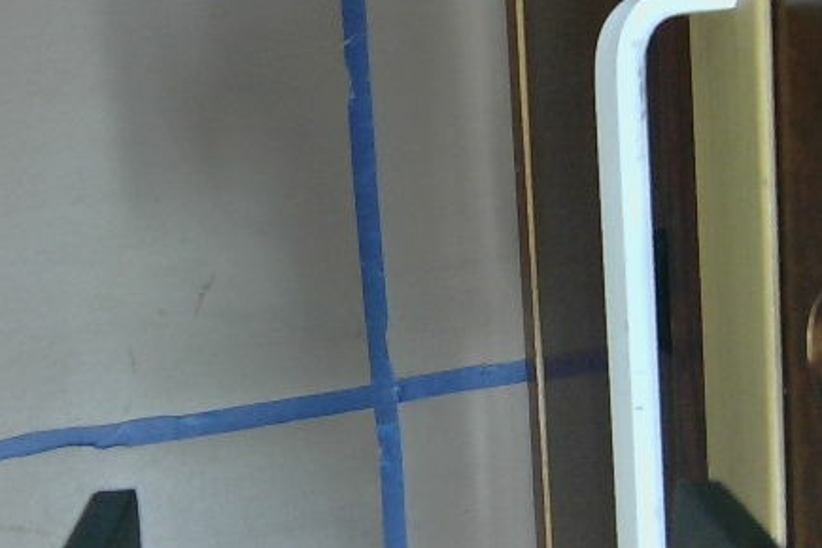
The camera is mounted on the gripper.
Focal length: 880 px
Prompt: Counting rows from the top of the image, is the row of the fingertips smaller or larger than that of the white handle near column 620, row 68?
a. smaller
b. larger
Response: b

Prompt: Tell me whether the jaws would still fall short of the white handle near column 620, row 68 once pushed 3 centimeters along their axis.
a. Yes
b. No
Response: a

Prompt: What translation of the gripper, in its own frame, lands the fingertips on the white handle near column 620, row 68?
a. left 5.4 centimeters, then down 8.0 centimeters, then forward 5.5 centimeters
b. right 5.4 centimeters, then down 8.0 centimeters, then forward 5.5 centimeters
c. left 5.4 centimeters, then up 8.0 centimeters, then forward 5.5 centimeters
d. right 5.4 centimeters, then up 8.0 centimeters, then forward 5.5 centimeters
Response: d

